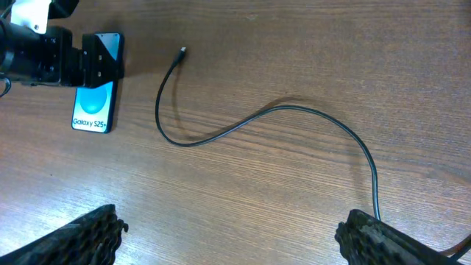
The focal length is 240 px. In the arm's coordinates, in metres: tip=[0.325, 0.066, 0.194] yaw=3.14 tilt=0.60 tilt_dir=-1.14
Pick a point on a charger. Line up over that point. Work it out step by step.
Charger: at (290, 108)
Where the gripper would land: (280, 178)
Gap right in the picture ≈ 0.014 m
Gap up in the picture ≈ 0.084 m
Picture right, in the arm's axes = (cos(yaw), sin(yaw)) = (cos(3.14), sin(3.14)) = (-1.000, 0.002)
Picture up, in the arm's axes = (-sin(yaw), cos(yaw)) = (-0.002, -1.000)
Move = gap right × picture right + gap up × picture up = 0.014 × (-1.000, 0.002) + 0.084 × (-0.002, -1.000) = (-0.014, -0.084) m
New position = tip + move = (0.325, 0.066) + (-0.014, -0.084) = (0.311, -0.018) m
Length of the move = √((-0.014)² + (-0.084)²) = 0.085 m
Lined up before moving (within 0.02 m)? 0.085 ≥ 0.02, so no
